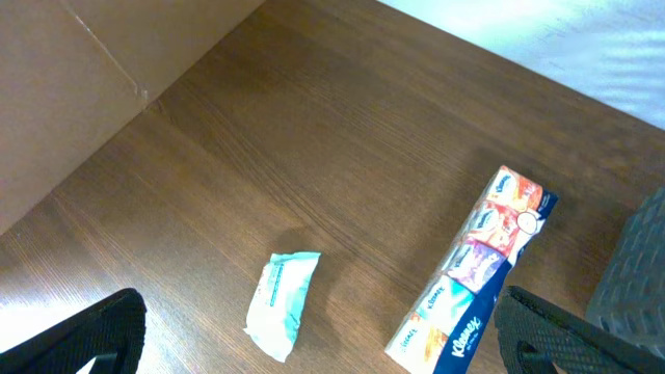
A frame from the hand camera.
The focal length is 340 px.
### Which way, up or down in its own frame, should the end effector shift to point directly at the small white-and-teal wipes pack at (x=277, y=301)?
down

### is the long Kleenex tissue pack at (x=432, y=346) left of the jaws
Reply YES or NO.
NO

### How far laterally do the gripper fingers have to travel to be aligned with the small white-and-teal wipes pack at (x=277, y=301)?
6.4 cm left

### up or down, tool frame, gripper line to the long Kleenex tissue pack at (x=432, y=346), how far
22.7 cm down

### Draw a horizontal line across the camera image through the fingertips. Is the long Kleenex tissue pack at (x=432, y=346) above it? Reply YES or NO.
NO

